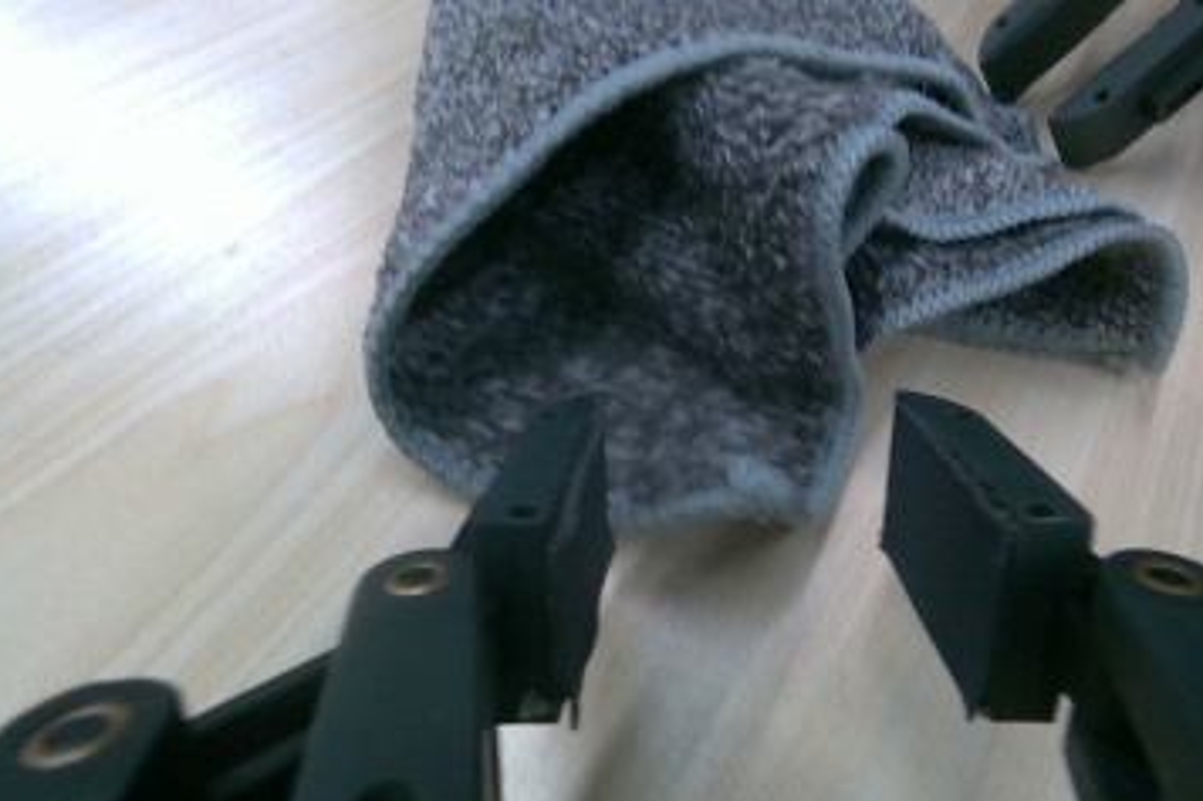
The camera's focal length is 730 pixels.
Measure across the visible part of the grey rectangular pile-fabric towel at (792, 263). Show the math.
Physical span ≈ 14.1 cm
Edges: (383, 263), (1184, 263)
Span in the image = 1184 - 383 = 801 px
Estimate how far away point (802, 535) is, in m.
0.129
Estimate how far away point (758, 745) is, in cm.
10.8
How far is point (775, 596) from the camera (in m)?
0.122
